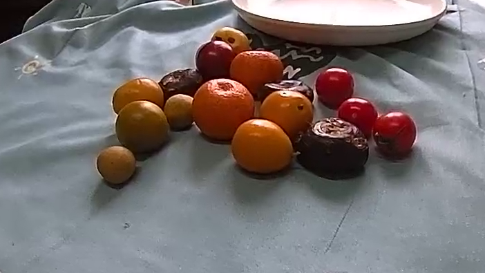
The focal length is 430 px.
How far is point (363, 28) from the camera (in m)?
0.381
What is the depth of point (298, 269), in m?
0.209
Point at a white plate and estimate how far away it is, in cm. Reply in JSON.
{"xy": [338, 7], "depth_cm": 51.8}
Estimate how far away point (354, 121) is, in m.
0.293
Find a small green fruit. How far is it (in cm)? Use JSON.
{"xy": [116, 164], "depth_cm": 26.2}
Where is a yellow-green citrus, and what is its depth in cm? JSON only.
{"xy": [142, 125], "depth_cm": 28.2}
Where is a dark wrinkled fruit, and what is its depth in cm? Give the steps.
Position in the image: (333, 147)
Edge pixels: (301, 135), (366, 161)
Size in pixels = sqrt((366 - 301)**2 + (161 - 135)**2) = 70 px
Actual size ~ 4.5 cm
Distance from the camera = focal length * actual size / size in pixels = 430 * 4.5 / 70 = 27.6 cm
